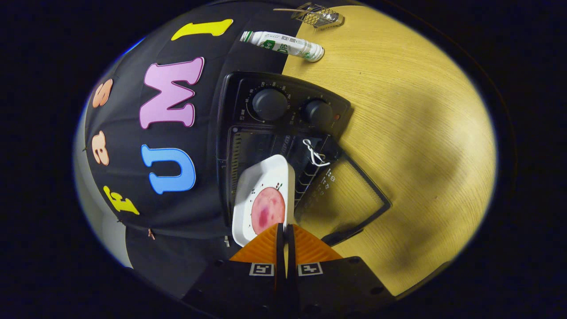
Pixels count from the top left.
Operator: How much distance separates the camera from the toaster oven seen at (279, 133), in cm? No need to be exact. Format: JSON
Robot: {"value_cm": 18}
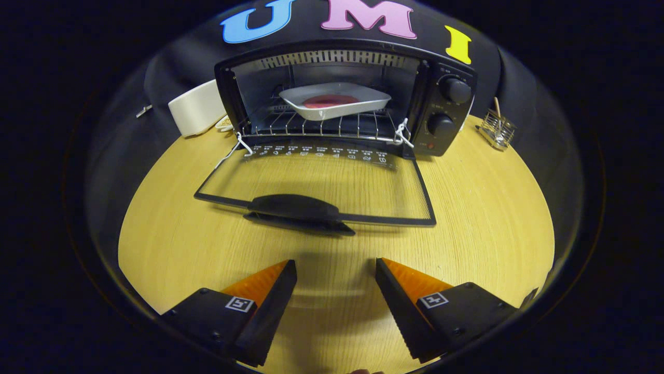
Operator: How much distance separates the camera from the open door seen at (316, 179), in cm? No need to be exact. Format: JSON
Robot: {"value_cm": 21}
